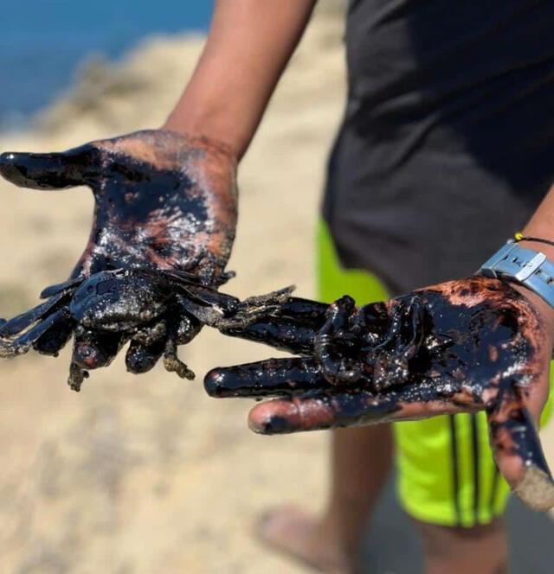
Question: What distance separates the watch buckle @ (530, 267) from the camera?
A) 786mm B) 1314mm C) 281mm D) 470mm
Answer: A)

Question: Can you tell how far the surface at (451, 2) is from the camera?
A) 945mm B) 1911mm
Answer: A)

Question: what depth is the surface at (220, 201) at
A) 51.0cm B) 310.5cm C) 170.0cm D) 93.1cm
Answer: D)

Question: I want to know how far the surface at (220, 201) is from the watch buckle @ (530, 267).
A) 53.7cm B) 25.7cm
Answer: B)

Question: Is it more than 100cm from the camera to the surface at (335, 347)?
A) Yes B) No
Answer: B)

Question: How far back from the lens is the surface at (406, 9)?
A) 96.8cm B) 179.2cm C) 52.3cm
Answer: A)

